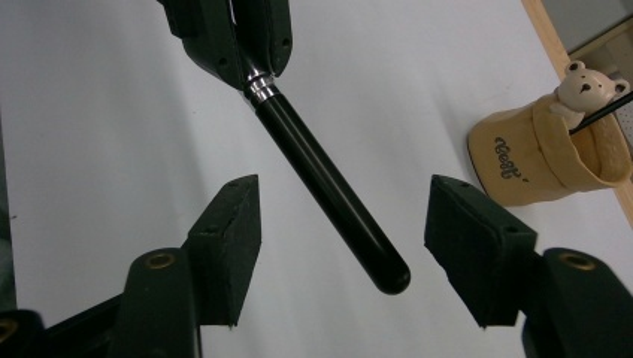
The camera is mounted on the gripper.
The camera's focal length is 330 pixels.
> How long is the handle @ [378, 257] physically, in mm? Return JSON.
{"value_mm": 75}
> The handle @ [378, 257] width, in mm? Return JSON.
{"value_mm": 11}
> Tell me the distance from the viewpoint to the tan bear cup @ [536, 164]. I need it in mm. Return JSON.
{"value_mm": 228}
